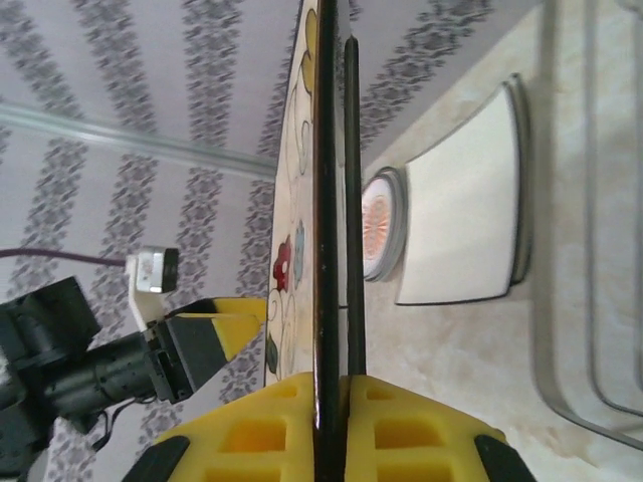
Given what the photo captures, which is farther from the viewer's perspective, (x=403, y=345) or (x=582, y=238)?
(x=403, y=345)

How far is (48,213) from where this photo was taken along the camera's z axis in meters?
0.750

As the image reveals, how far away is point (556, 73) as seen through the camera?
37.4cm

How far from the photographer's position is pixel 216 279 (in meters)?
0.818

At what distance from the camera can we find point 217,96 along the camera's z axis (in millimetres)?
658

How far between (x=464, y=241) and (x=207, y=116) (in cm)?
51.0

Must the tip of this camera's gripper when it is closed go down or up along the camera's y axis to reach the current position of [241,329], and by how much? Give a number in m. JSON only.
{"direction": "down", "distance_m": 0.031}

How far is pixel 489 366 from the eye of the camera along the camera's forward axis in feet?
1.313

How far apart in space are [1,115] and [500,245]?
2.960ft

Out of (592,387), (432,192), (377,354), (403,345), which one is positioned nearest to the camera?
(592,387)

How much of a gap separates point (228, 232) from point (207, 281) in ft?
0.368

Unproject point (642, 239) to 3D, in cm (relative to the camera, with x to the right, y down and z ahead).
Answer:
(22.5, -0.4, 27.3)

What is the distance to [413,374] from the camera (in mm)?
541

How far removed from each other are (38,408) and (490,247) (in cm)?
45.5

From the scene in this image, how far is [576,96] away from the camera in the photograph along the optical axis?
1.140ft

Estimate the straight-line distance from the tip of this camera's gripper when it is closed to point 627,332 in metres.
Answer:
0.280

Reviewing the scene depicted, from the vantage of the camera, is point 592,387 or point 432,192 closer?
point 592,387

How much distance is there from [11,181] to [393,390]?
908 millimetres

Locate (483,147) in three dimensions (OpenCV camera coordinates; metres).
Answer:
(0.186, -0.113, 0.452)

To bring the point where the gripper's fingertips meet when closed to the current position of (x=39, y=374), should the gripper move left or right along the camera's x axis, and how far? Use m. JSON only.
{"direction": "left", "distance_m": 0.245}

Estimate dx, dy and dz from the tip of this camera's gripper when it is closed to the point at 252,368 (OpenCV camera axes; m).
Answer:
(-0.142, 0.216, 0.713)

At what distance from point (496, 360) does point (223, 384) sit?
56.4cm

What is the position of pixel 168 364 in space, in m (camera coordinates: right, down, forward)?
(-0.121, 0.093, 0.309)

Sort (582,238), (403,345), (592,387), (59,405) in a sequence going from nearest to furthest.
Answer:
(592,387) < (582,238) < (59,405) < (403,345)

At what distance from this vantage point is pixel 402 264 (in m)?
0.622

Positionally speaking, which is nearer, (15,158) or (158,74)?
(158,74)

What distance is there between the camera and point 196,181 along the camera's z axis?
83.8 centimetres
